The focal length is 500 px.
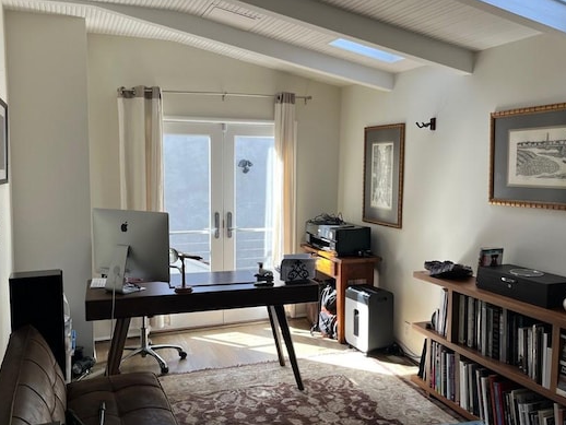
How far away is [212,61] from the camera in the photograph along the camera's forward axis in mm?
4581

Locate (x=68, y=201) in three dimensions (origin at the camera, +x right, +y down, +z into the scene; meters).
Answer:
(-1.58, -0.08, 3.64)

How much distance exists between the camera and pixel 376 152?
14.7 ft

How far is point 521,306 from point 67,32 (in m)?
3.44

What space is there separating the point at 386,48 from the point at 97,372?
3.08m

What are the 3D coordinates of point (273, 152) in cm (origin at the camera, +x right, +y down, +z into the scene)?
(-9, -59, 487)

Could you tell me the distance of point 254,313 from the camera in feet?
16.3

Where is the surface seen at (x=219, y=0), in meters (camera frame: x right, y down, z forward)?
(-0.37, -1.24, 2.90)

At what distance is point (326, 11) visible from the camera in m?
2.94

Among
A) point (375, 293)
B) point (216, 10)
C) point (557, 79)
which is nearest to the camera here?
point (557, 79)

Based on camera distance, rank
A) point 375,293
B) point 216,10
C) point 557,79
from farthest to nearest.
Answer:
point 375,293
point 216,10
point 557,79

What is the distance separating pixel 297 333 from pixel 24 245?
95.6 inches

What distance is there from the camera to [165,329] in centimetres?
462

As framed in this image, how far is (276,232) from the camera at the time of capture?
4826 millimetres

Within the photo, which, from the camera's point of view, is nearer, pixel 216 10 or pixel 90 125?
pixel 216 10

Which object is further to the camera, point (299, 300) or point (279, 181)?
point (279, 181)

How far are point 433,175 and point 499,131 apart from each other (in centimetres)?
71

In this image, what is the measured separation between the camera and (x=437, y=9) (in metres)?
2.72

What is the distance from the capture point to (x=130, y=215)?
3.04 meters

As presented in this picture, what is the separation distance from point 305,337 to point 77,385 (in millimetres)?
2395

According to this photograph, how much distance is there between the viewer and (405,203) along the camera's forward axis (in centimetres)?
410

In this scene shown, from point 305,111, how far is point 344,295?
6.09ft

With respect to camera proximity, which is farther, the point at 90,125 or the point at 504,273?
the point at 90,125
